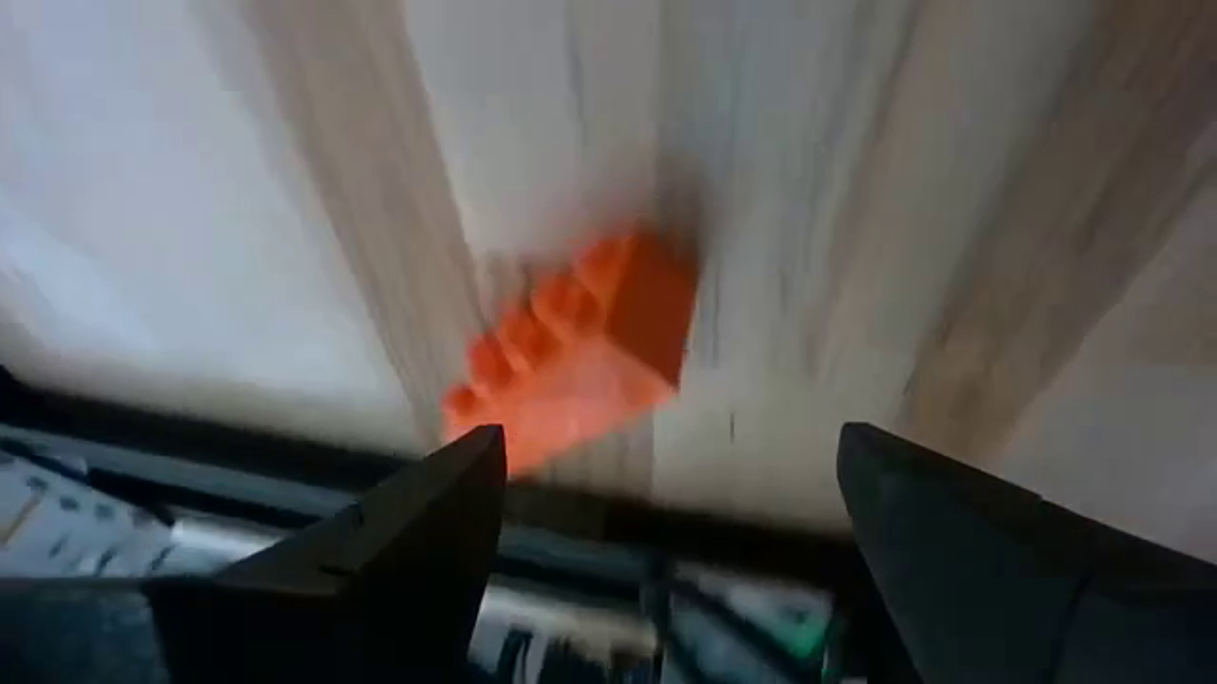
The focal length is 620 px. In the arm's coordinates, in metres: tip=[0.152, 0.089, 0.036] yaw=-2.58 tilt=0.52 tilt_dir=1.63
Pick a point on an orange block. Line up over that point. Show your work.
Orange block: pixel (580, 352)
Going straight down, the gripper lands at: (698, 350)
Gap right in the picture ~ -0.022 m
Gap up in the picture ~ 0.002 m
Picture right, in the arm's axes = (cos(yaw), sin(yaw)) = (cos(-2.58), sin(-2.58)) = (-0.846, -0.533)
Picture up, in the arm's axes = (-sin(yaw), cos(yaw)) = (0.533, -0.846)
Move = gap right * picture right + gap up * picture up = -0.022 * (-0.846, -0.533) + 0.002 * (0.533, -0.846) = (0.020, 0.010) m
Target = tip + move = (0.152, 0.089) + (0.020, 0.010) = (0.172, 0.099) m
Length of the move = sqrt(0.020**2 + 0.010**2) = 0.022 m
Lined up to begin with (within 0.02 m)? 0.022 >= 0.02, so no
